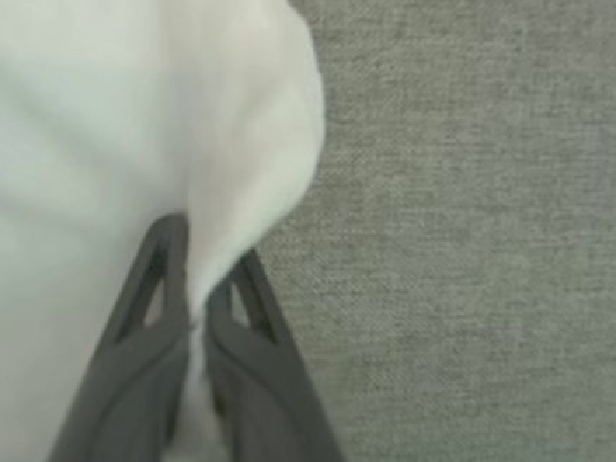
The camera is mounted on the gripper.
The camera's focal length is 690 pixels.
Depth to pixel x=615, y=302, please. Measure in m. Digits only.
0.139
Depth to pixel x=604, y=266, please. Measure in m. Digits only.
0.136
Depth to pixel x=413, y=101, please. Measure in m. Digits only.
0.120
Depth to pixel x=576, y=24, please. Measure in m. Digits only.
0.125
